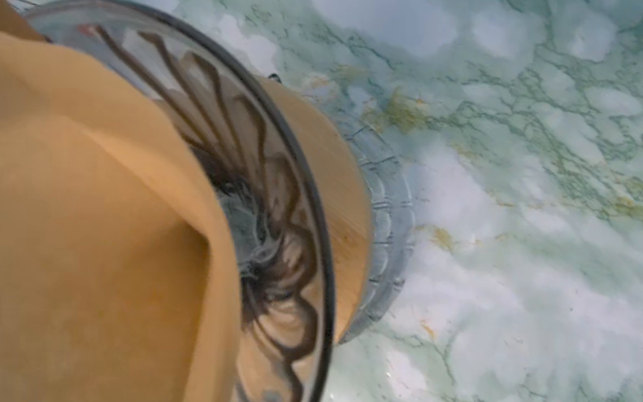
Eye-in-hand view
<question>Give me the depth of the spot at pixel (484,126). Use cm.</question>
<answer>~25.7 cm</answer>
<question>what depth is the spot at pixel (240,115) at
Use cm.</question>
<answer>~11.7 cm</answer>
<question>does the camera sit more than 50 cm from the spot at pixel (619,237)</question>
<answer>No</answer>
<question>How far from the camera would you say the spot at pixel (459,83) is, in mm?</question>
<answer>~260 mm</answer>
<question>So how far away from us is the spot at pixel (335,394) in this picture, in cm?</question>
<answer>~28.0 cm</answer>
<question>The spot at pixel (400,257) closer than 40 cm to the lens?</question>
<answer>Yes</answer>
